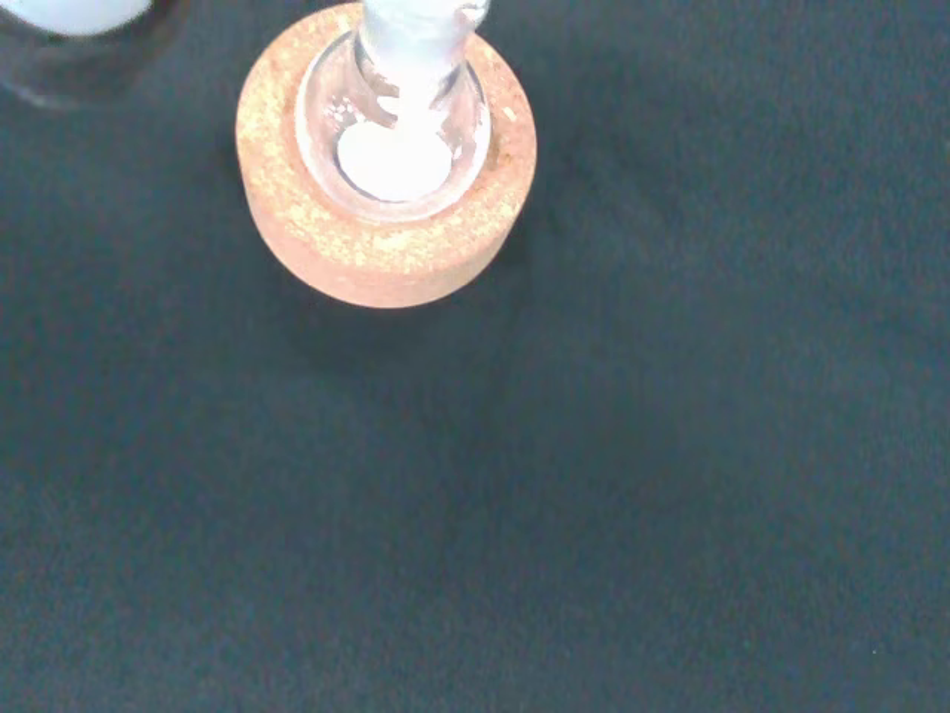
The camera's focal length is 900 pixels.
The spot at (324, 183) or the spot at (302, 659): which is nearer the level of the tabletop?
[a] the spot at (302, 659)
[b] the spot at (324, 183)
a
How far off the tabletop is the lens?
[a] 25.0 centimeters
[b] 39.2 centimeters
a
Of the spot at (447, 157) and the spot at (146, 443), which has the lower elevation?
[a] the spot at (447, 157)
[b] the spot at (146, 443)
b
